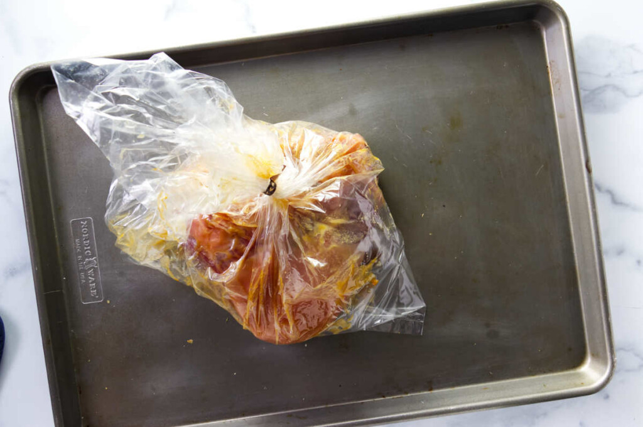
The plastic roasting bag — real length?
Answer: 350 millimetres.
